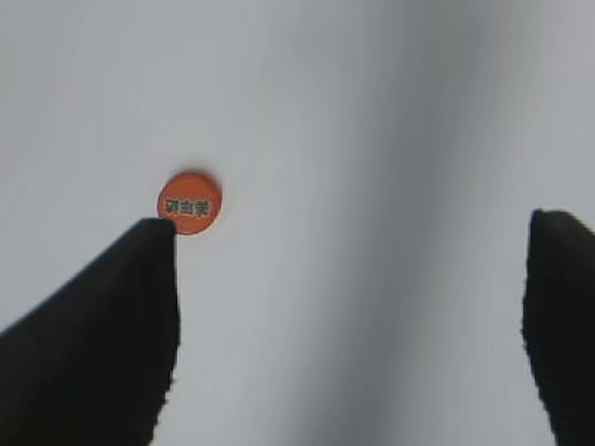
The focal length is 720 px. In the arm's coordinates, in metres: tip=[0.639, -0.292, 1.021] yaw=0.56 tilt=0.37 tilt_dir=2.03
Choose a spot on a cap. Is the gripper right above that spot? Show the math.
Cap: at (189, 203)
Going straight down, the gripper lands at: (329, 139)
Error right in the picture ≈ -0.070 m
Error up in the picture ≈ -0.031 m
Picture right, in the arm's axes = (cos(yaw), sin(yaw)) = (cos(0.56), sin(0.56)) = (0.847, 0.531)
Picture up, in the arm's axes = (-sin(yaw), cos(yaw)) = (-0.531, 0.847)
Move = error right · picture right + error up · picture up = -0.070 · (0.847, 0.531) + (-0.031) · (-0.531, 0.847) = (-0.043, -0.063) m
New position = tip + move = (0.639, -0.292) + (-0.043, -0.063) = (0.596, -0.355) m
Distance to move = √((-0.043)² + (-0.063)²) = 0.076 m
Lined up (within 0.02 m)? 0.076 ≥ 0.02, so no
